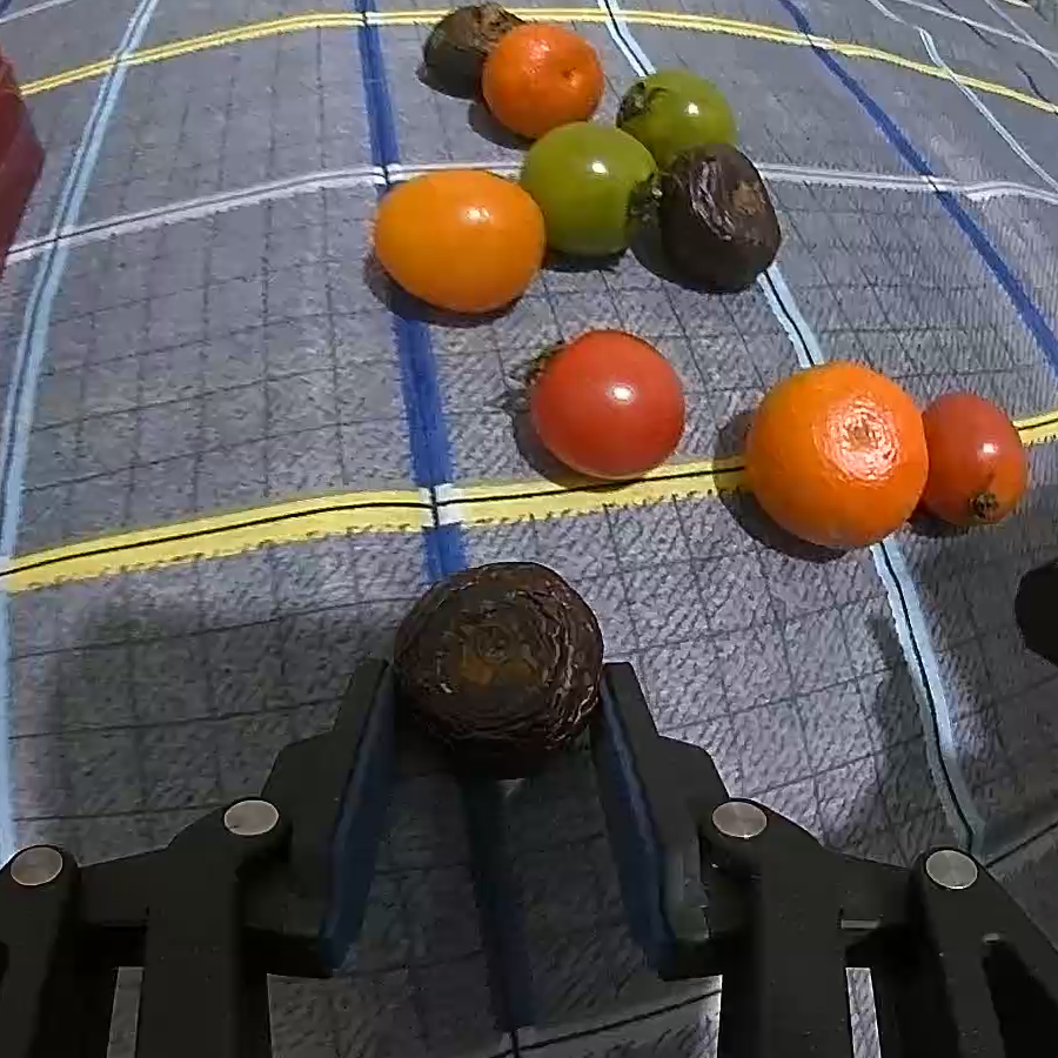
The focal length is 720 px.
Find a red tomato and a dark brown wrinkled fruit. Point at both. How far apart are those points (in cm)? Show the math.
Red tomato: at (609, 403), depth ≈ 13.6 cm
Dark brown wrinkled fruit: at (497, 668), depth ≈ 10.8 cm
Gap in the image plane ≈ 4.9 cm
Depth gap = 13.6 − 10.8 = 2.8 cm
Total distance = √(gap in the image plane² + depth gap²) = √(4.9² + 2.8²) = 5.6 cm
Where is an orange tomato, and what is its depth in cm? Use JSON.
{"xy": [460, 241], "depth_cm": 15.0}
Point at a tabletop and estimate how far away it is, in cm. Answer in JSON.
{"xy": [901, 86], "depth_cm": 26.5}
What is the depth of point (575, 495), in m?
0.153
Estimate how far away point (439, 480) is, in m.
0.151
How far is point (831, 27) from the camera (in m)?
0.286
